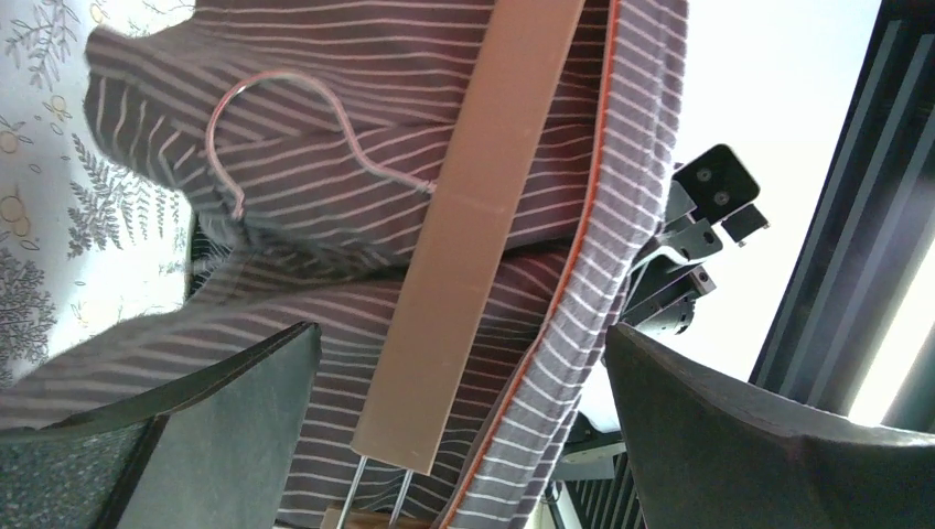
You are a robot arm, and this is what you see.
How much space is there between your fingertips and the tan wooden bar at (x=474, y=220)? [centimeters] 3.5
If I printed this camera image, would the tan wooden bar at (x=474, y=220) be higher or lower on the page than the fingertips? higher
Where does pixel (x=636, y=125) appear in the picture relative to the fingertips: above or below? above
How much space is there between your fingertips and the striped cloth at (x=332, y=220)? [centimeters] 5.4
